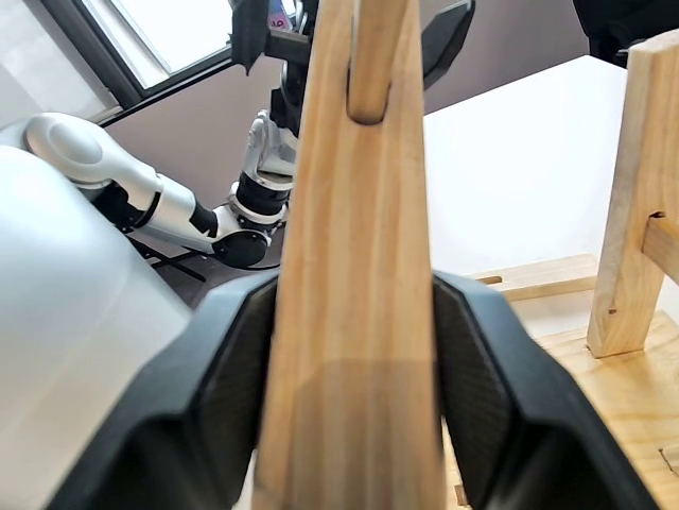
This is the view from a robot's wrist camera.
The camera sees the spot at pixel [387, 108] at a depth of 4.0 inches.
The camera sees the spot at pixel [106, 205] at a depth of 13.3 inches.
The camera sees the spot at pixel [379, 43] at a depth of 3.3 inches.
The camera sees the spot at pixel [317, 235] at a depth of 3.4 inches.
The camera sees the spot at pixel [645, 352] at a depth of 9.7 inches.
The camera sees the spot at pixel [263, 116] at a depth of 12.2 inches.
